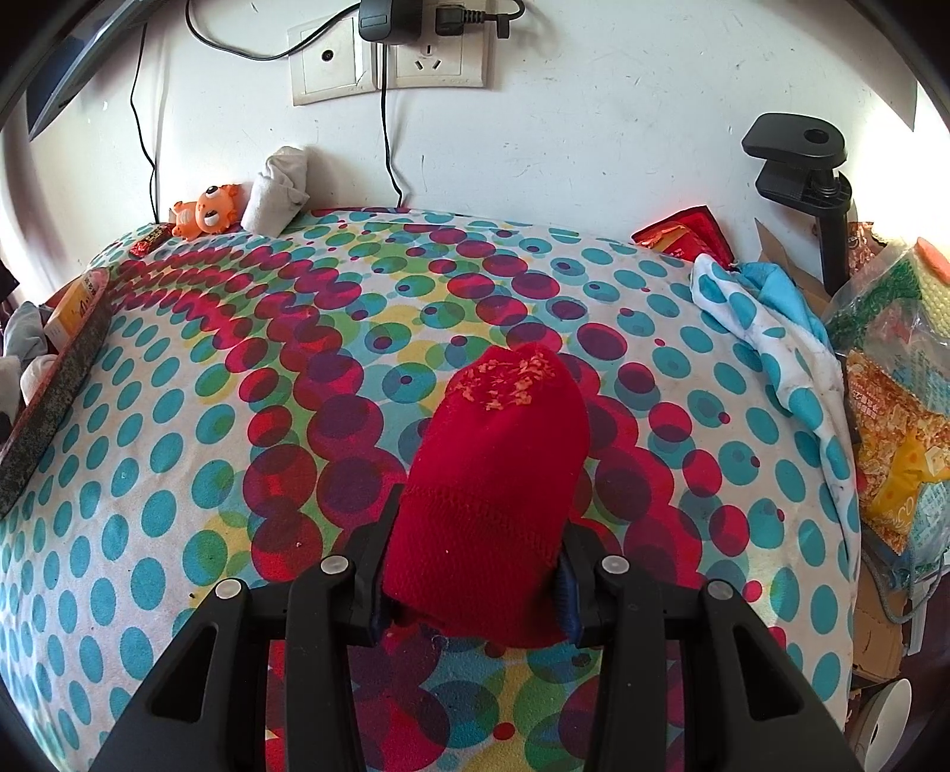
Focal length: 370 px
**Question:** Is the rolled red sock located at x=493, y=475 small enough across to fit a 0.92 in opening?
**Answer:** No

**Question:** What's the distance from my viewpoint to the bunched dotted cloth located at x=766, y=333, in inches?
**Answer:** Approximately 6.2 in

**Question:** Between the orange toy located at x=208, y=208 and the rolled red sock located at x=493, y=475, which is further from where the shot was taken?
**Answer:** The orange toy

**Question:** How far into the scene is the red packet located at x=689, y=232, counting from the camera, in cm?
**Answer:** Approximately 23.2 cm

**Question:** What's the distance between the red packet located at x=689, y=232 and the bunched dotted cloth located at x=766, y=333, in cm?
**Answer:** Approximately 12.1 cm

